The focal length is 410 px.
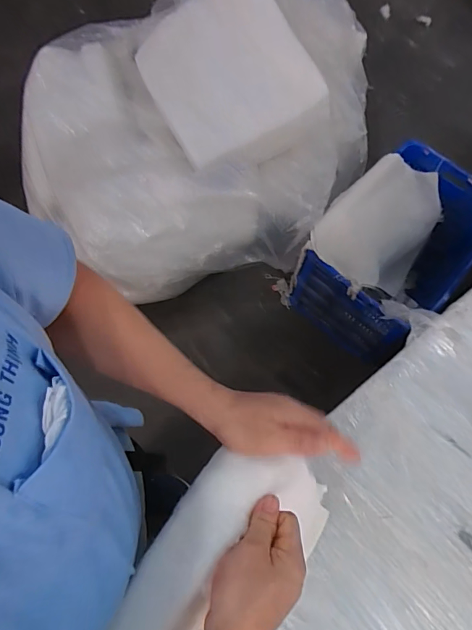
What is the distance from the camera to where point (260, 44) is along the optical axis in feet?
4.376

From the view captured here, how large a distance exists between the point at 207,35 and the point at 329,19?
1.404 ft

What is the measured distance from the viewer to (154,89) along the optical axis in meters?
1.491

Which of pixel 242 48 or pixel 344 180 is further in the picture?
pixel 344 180

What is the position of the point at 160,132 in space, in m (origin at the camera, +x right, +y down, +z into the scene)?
(-0.267, -0.643, 1.444)

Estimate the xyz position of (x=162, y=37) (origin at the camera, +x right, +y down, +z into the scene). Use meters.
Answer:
(-0.259, -0.979, 1.443)

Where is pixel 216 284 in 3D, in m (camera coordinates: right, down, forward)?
(-0.077, -0.119, 1.587)

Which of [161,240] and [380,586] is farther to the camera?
[161,240]

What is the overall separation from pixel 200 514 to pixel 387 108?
7.004 ft

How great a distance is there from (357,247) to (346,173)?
0.346 meters

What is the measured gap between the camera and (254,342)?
1567mm

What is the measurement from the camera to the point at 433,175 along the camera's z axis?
4.585 feet

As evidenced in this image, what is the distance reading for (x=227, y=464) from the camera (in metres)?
0.423

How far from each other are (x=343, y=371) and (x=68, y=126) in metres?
1.251

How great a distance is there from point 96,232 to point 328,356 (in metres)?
0.897

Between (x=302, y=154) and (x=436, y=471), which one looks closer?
(x=436, y=471)

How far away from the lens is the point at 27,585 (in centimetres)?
24.4

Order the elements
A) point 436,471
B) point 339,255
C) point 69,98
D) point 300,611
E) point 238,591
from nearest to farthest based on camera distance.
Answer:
point 238,591, point 300,611, point 436,471, point 339,255, point 69,98

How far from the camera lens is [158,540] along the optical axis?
0.398 metres

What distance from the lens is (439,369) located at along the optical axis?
2.802 feet

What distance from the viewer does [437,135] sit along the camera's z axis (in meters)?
2.026

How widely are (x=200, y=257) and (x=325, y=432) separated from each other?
93.2cm

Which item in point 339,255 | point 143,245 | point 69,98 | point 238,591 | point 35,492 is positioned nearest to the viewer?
point 35,492
